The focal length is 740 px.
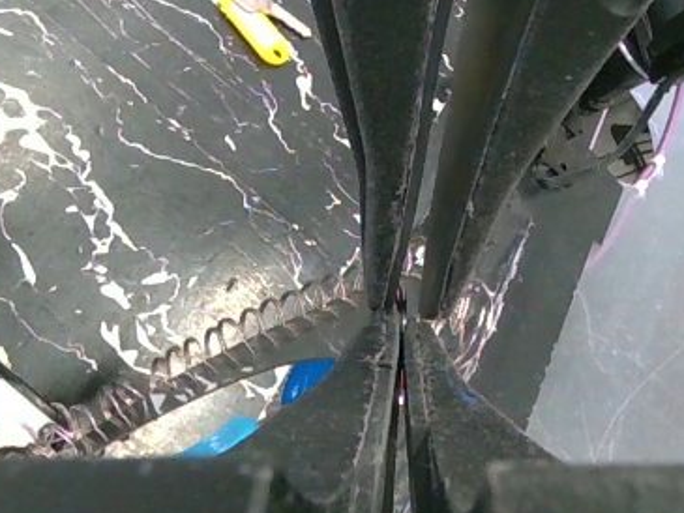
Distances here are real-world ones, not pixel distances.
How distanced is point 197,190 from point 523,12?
28.6cm

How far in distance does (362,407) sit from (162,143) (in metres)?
0.295

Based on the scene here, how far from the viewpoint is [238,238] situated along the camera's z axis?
0.375 metres

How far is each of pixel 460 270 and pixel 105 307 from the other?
0.233 metres

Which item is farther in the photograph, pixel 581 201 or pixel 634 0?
pixel 581 201

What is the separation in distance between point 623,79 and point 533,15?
453 millimetres

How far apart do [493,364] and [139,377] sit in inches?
8.33

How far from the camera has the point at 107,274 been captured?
0.338m

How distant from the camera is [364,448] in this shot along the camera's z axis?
8.2 centimetres

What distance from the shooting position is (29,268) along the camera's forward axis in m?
0.321

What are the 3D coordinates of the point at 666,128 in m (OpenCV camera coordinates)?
(0.272, -0.108, 0.590)

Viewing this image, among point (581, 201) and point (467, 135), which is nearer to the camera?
point (467, 135)

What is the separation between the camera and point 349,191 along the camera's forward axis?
0.418m

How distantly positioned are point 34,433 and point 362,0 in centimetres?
26.1

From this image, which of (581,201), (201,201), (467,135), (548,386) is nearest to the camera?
(467,135)

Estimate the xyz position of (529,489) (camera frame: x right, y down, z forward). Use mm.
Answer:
(8, 11, 33)

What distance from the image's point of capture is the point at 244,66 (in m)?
0.402

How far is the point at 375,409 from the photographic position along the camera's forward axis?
3.76 inches

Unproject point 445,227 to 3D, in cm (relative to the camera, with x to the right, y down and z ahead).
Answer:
(2.0, -0.6, 13.9)

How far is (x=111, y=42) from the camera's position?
0.365 meters

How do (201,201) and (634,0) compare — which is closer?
(634,0)

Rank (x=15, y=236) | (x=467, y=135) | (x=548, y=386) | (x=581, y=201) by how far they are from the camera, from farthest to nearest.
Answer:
(x=581, y=201) > (x=548, y=386) > (x=15, y=236) > (x=467, y=135)

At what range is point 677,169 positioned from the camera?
23.82 inches
